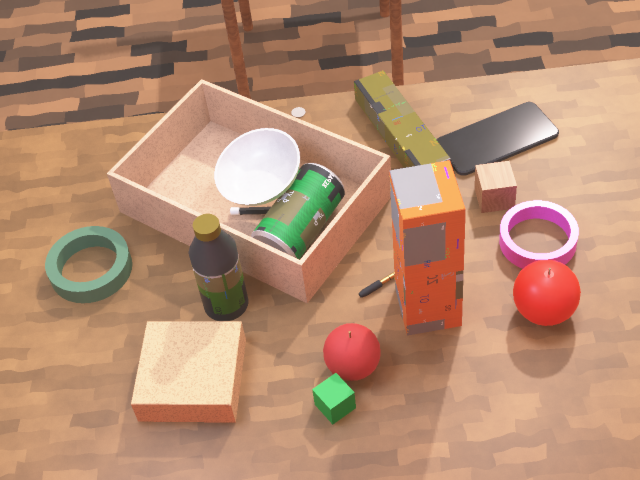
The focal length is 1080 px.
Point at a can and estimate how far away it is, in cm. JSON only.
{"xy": [301, 210], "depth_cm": 131.1}
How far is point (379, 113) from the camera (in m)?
1.455
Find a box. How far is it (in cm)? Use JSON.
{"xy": [189, 371], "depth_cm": 121.3}
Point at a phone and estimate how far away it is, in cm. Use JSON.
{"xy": [498, 137], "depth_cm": 144.7}
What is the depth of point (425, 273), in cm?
118.0
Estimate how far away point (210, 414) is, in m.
1.200
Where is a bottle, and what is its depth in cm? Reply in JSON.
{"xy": [217, 270], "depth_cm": 122.5}
